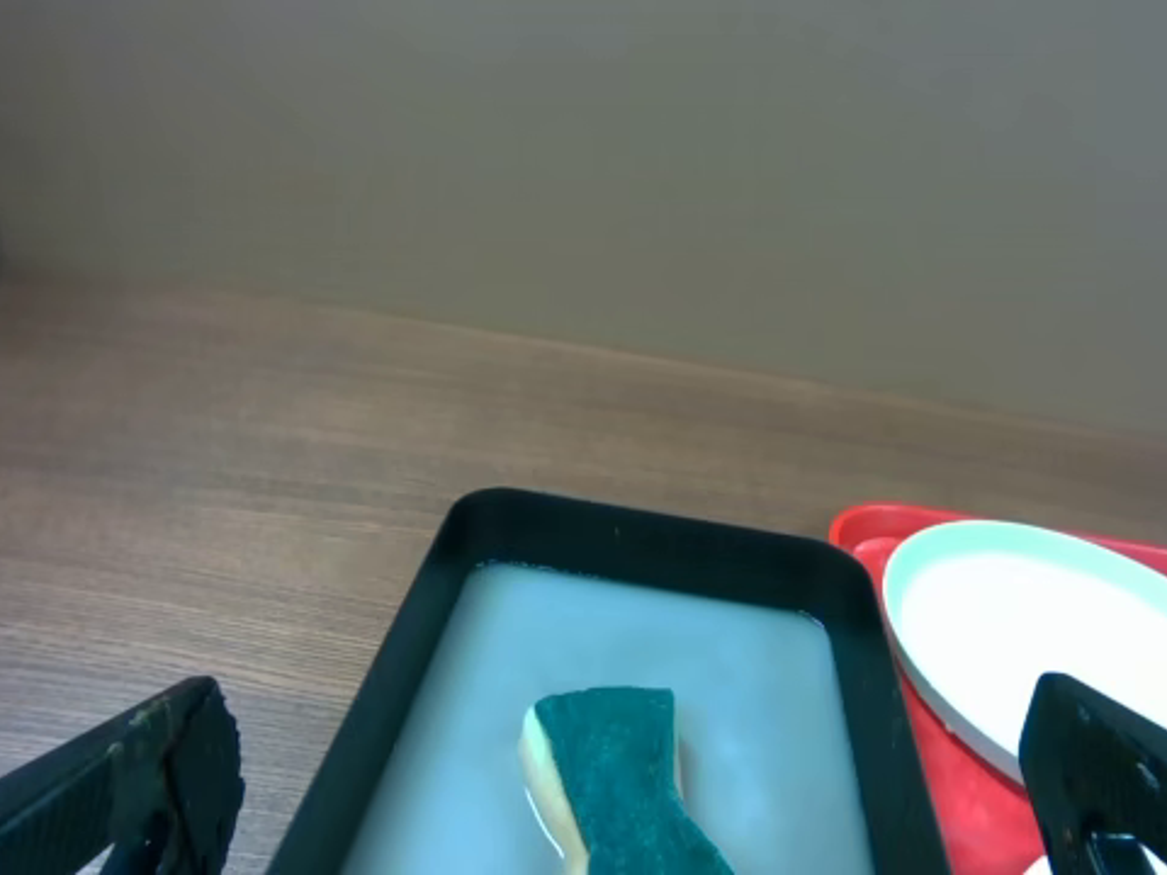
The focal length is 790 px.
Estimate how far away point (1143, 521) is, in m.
0.501
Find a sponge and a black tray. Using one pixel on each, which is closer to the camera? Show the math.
Sponge: pixel (599, 737), depth ≈ 26.4 cm
Black tray: pixel (674, 555), depth ≈ 36.7 cm
Depths: 26.4 < 36.7
Answer: sponge
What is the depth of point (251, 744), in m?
0.277
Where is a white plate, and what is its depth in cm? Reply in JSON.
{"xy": [1015, 603], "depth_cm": 40.2}
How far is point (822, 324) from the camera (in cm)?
60.5
